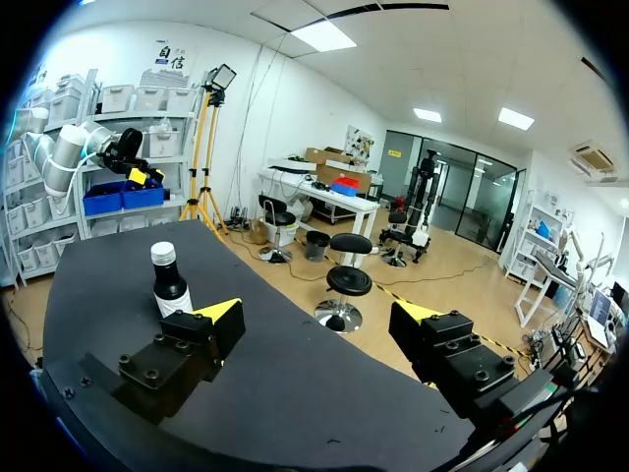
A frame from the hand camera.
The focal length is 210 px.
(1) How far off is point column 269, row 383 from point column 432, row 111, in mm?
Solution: 4525
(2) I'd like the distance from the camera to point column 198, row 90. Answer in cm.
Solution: 134.7
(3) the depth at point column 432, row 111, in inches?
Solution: 123.3
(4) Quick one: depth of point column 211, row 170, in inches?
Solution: 86.9
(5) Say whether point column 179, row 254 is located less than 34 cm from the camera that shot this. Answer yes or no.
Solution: No
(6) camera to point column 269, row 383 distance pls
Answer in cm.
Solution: 27.4
